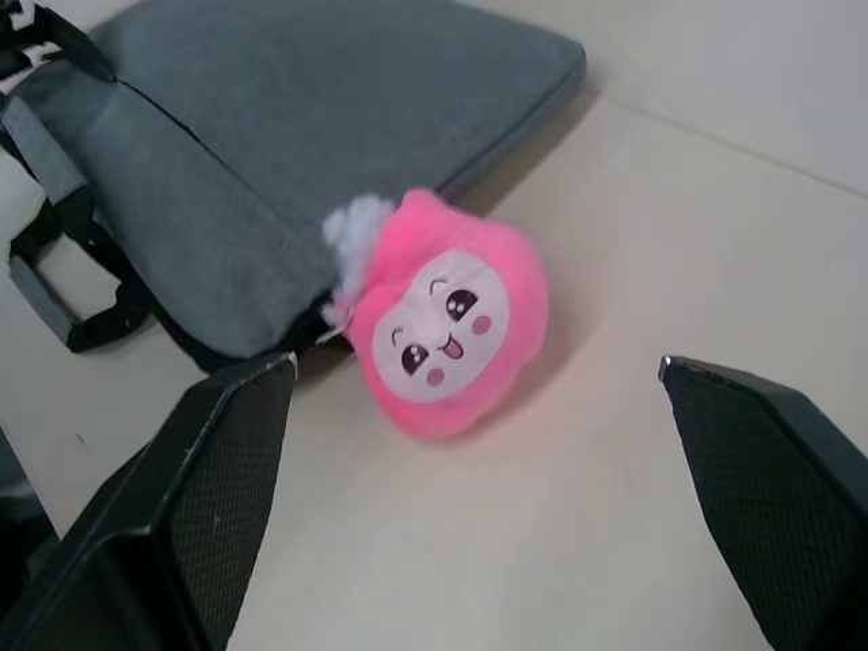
* **the pink plush toy real width (inches):** 3
* **the grey fabric at (x=296, y=107) z distance from camera (inches):** 12
